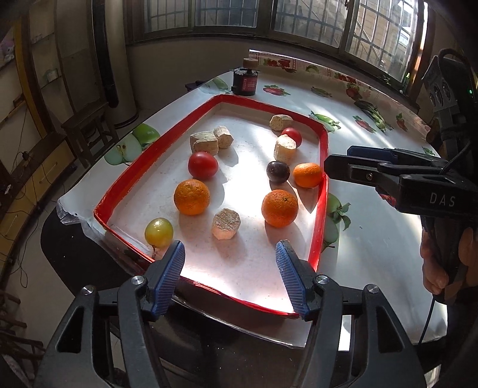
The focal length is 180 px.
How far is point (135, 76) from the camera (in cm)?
150.8
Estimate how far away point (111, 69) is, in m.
1.133
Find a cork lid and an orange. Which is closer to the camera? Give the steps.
Cork lid: at (248, 62), depth ≈ 33.0 cm
Orange: at (279, 209), depth ≈ 16.1 cm
Depths: 16.1 < 33.0
Answer: orange
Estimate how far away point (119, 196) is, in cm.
17.6
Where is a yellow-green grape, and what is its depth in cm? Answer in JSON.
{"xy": [158, 232], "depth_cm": 14.7}
